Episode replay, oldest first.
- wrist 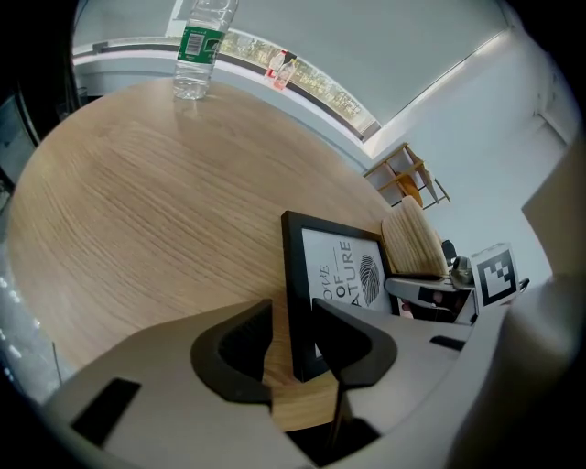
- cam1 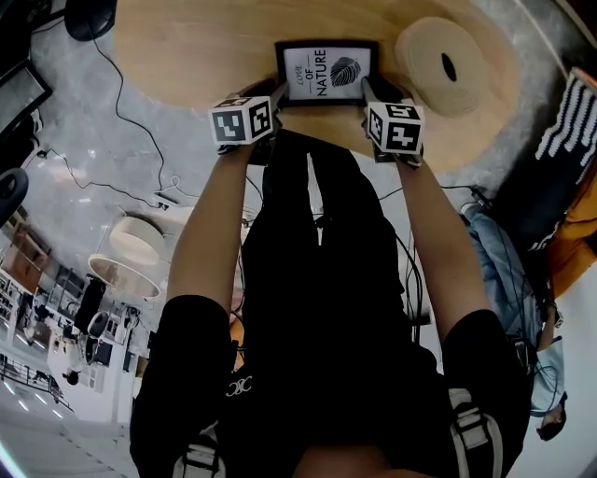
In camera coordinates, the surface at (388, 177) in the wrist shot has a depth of 122.5cm.
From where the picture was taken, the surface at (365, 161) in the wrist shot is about 110.8cm away.
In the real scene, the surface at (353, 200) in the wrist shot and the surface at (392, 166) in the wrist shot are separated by 135.3cm, point to point.
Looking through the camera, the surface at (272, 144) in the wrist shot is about 19.4cm away.
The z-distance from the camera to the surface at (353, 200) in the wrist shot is 25.7cm.
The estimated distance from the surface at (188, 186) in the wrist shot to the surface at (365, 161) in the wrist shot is 139.4cm.
